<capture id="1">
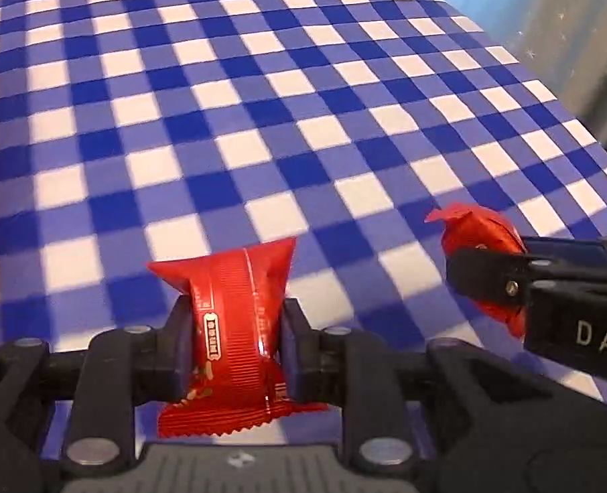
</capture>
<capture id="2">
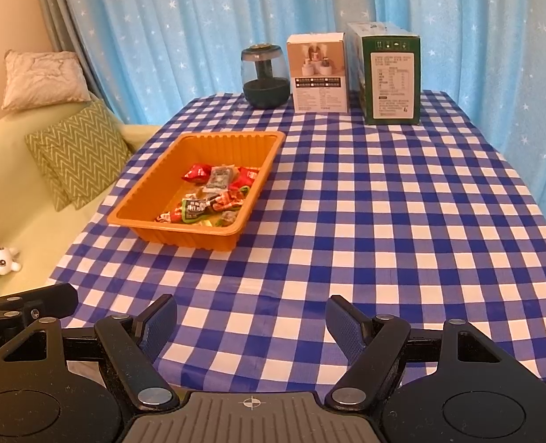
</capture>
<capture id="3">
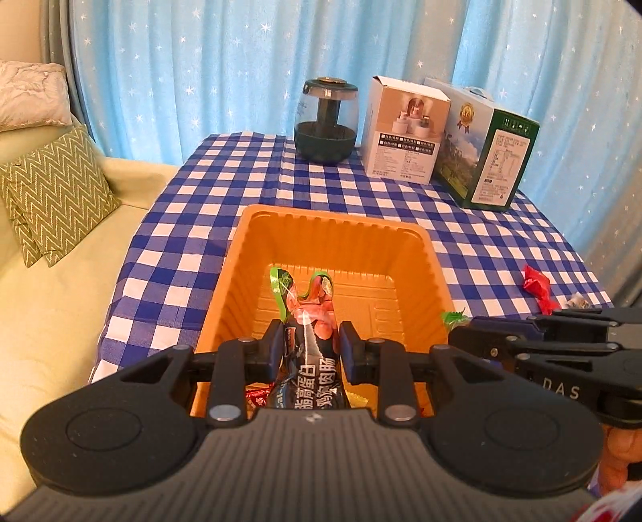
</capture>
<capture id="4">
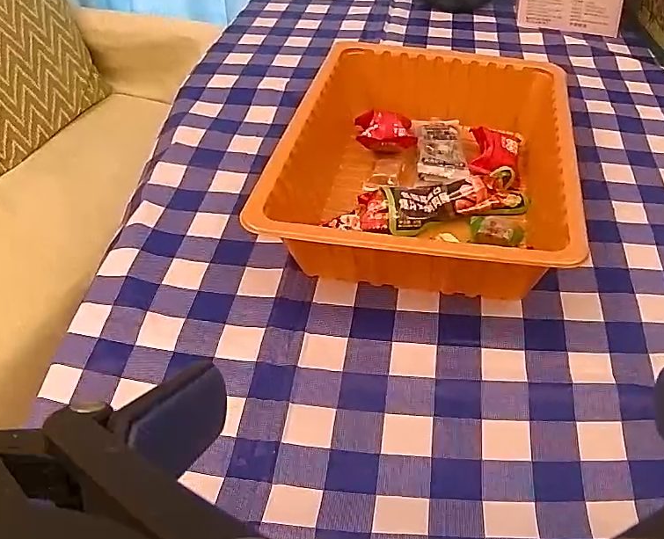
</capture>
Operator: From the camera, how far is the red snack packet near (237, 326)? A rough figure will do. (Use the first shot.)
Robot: 14 centimetres.
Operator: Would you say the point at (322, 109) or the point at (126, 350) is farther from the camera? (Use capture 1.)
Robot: The point at (322, 109).
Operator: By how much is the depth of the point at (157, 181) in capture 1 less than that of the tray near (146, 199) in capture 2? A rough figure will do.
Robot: 25 centimetres.
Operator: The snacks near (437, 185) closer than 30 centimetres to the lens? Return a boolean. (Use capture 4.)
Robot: False
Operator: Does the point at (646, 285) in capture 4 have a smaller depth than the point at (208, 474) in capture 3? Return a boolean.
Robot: False
